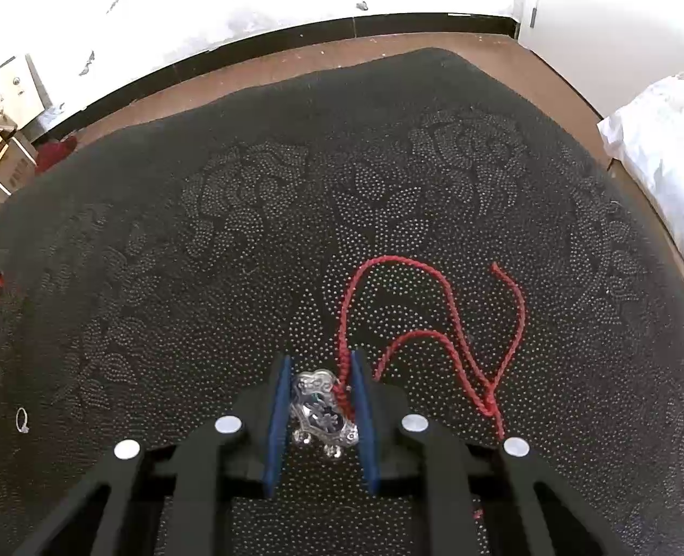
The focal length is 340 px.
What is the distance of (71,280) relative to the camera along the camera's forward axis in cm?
19.1

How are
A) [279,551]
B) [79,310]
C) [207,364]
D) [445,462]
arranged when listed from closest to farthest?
[445,462] < [279,551] < [207,364] < [79,310]

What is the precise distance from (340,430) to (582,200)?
21.2cm

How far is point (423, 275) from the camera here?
0.554ft

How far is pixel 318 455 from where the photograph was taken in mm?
134

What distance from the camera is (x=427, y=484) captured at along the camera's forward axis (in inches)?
2.30

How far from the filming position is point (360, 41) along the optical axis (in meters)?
1.16

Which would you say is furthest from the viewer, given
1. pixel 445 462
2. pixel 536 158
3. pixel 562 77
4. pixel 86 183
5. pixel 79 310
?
pixel 562 77

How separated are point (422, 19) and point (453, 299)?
152.4cm

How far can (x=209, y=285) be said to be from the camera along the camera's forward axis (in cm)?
17.8

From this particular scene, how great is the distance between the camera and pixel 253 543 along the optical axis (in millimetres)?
115

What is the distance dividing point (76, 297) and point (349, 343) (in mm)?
197

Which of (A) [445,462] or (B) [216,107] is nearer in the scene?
(A) [445,462]

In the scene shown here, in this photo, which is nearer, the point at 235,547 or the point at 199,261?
the point at 235,547

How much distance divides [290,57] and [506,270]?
1356 millimetres

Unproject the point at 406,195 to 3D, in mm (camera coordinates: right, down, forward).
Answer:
(39, -49, 193)

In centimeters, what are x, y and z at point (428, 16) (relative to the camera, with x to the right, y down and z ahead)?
(40.3, -115.2, 109.6)

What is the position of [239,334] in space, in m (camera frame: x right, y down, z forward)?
(-0.053, 0.029, 0.163)

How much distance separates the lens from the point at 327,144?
0.22 metres

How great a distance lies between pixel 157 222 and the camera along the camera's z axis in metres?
0.20

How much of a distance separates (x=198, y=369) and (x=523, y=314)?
6.69 inches

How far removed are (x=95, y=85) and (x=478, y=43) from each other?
175.4 centimetres

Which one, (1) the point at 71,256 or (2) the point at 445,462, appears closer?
(2) the point at 445,462
